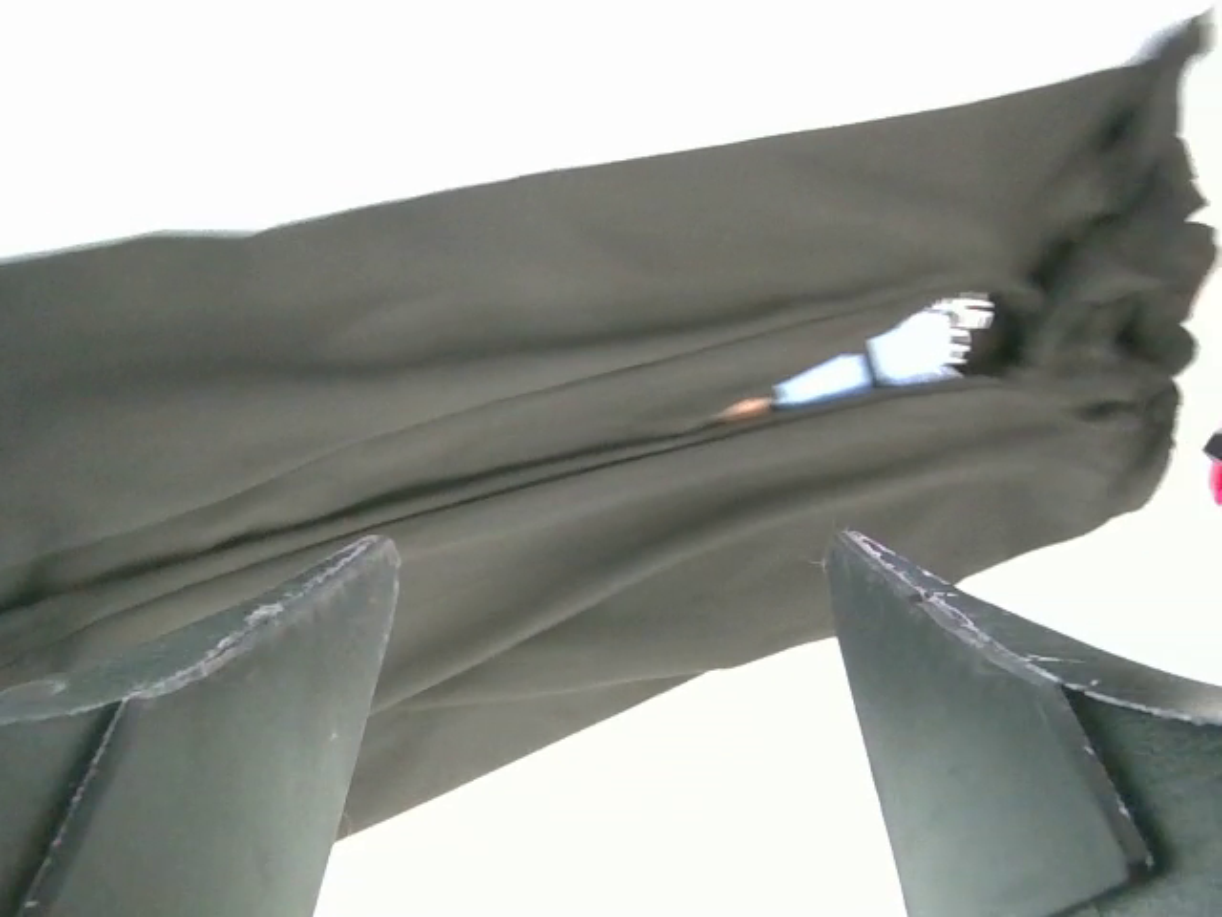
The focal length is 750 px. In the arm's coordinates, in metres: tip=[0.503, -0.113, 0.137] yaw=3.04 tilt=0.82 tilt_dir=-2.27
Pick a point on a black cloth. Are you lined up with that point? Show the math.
Black cloth: pixel (482, 377)
Going straight down, the gripper lands at: (438, 456)
Error right in the image ≈ 0.015 m
Error up in the image ≈ 0.025 m
Image right, in the arm's axes = (cos(yaw), sin(yaw)) = (cos(3.04), sin(3.04)) = (-0.995, 0.101)
Image up, in the arm's axes = (-sin(yaw), cos(yaw)) = (-0.101, -0.995)
Move = error right · image right + error up · image up = 0.015 · (-0.995, 0.101) + 0.025 · (-0.101, -0.995) = (-0.017, -0.023) m
Target = tip + move = (0.503, -0.113) + (-0.017, -0.023) = (0.486, -0.136) m
Length of the move = √((-0.017)² + (-0.023)²) = 0.029 m
Lined up (within 0.02 m)? 0.029 ≥ 0.02, so no
